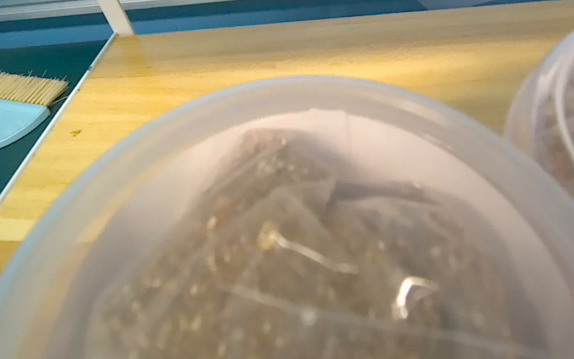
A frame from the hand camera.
(1) Tell me how far into the scene the spot at pixel (458, 327) sits, measured from the camera.
(A) 13.2 centimetres
(B) 6.5 centimetres
(C) 3.2 centimetres
Solution: (B)
(2) what is distance between the spot at pixel (194, 38) and the spot at pixel (458, 327)
(A) 11.6 centimetres
(B) 21.9 centimetres
(C) 41.5 centimetres
Solution: (B)
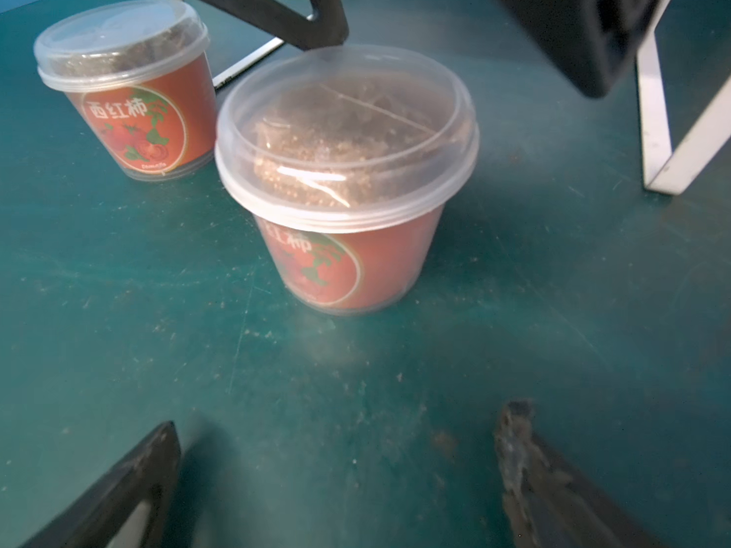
(3) Tell me how far into the scene the spot at pixel (59, 439) sits, measured from the camera.
(A) 5.3 centimetres
(B) 10.0 centimetres
(C) 18.9 centimetres
(D) 35.9 centimetres
Solution: (B)
(4) what is distance between the spot at pixel (59, 439) and the spot at pixel (95, 475)
Solution: 1.9 centimetres.
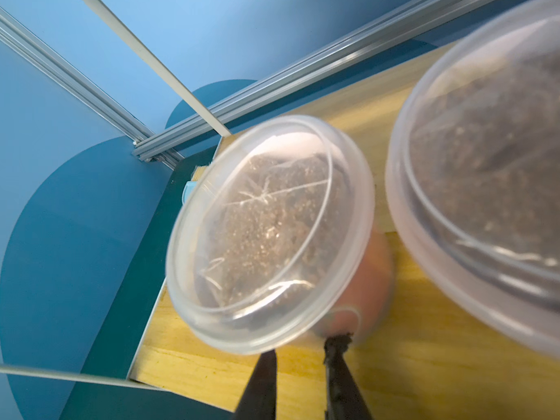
(5) Tell me how far into the scene the spot at pixel (60, 335) sits, measured from the camera.
(A) 90.1 centimetres
(B) 53.1 centimetres
Solution: (B)
(6) what is distance between the spot at pixel (232, 378) and the spot at pixel (113, 305)
(A) 54.3 centimetres
(B) 38.5 centimetres
Solution: (A)
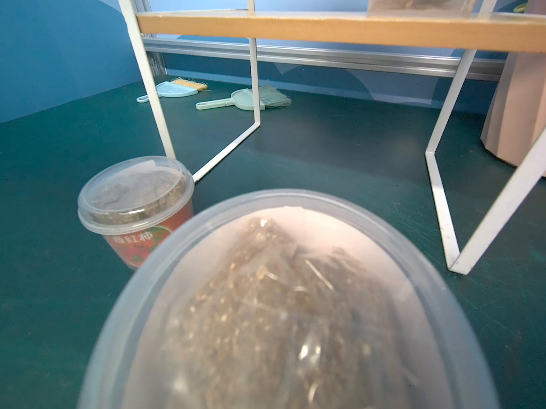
(7) Tell me how far into the scene the spot at pixel (535, 148) sits, measured from the camera.
(A) 8.4 centimetres
(B) 12.7 centimetres
Solution: (B)
(8) what is distance between the spot at pixel (535, 148) and the spot at pixel (374, 151)
(A) 10.7 centimetres
(B) 16.4 centimetres
(C) 25.1 centimetres
(D) 38.3 centimetres
Solution: (C)
